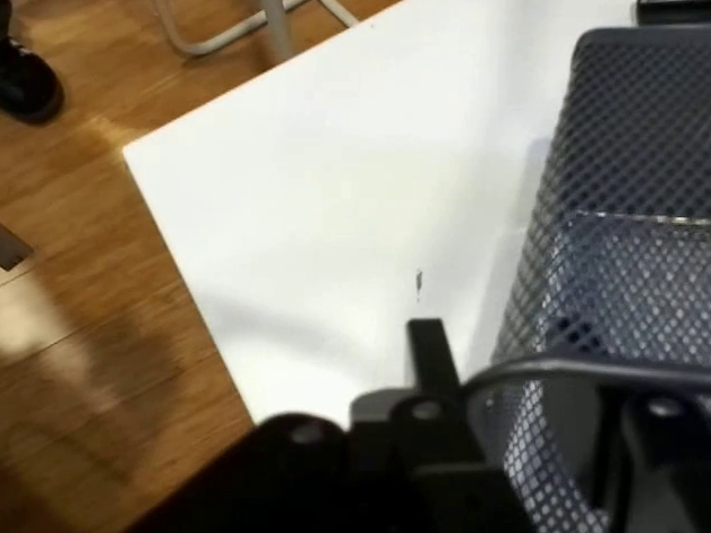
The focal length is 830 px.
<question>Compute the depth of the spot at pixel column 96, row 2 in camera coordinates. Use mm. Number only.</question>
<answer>1472</answer>
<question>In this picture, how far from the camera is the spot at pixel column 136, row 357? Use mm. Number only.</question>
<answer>1119</answer>
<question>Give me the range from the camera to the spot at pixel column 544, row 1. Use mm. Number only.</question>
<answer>306</answer>
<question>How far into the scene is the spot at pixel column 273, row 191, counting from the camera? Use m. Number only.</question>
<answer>0.286</answer>
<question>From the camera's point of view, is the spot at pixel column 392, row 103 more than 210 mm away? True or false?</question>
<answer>true</answer>
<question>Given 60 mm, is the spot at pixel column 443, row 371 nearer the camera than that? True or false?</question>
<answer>false</answer>
